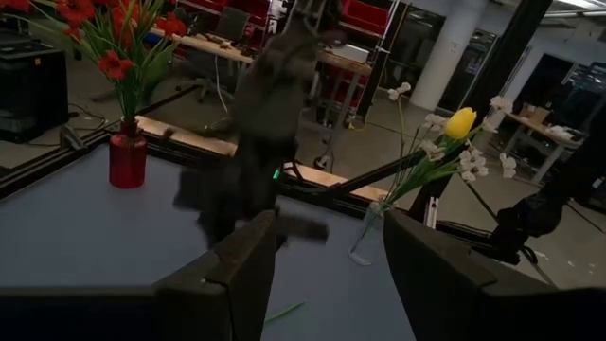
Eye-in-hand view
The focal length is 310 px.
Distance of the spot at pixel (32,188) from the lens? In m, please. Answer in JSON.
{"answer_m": 0.500}

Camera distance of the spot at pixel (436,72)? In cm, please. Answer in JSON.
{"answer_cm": 474.5}

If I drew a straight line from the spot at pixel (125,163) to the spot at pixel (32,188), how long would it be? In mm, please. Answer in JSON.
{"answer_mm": 141}

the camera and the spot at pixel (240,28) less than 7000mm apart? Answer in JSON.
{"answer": true}

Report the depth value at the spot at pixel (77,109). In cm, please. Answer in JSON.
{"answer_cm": 252.3}

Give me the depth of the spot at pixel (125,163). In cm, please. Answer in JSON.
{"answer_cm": 54.6}

